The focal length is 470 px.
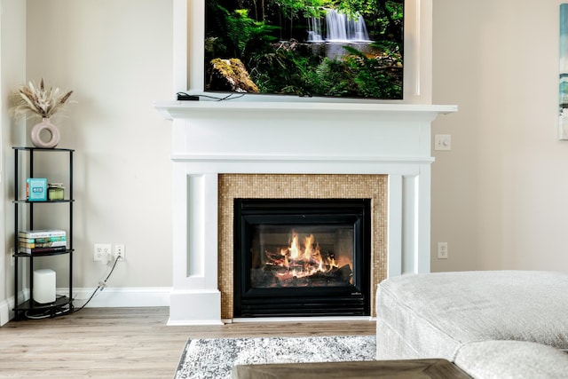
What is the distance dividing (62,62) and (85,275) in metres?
1.42

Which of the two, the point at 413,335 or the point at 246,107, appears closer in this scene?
the point at 413,335

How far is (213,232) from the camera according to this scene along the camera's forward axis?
9.06 ft

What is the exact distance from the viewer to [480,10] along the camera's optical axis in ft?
10.8

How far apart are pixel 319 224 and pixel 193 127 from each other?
0.95 m

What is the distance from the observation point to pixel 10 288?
2.89m

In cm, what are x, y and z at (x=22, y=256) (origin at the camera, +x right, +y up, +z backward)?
(-161, -42, -290)

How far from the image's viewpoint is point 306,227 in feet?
9.52

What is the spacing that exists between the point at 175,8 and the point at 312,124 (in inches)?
42.5

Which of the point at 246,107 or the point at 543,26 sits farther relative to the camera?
the point at 543,26

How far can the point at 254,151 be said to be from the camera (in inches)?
109

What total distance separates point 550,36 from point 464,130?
0.92 metres

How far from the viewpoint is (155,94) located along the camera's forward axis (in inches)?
123

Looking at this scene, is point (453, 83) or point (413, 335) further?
point (453, 83)

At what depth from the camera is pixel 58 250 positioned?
2895mm

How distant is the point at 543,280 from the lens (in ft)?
4.98

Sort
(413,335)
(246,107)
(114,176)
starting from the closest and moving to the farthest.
(413,335) < (246,107) < (114,176)

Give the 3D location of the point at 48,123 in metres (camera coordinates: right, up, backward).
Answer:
(-1.46, 0.41, -2.91)

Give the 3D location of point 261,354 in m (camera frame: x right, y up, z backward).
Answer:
(-0.11, -0.79, -2.24)

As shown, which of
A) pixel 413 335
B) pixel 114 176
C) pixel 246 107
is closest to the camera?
pixel 413 335

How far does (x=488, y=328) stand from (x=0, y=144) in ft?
9.06

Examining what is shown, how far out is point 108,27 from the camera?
10.2ft

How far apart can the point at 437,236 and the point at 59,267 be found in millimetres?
2584
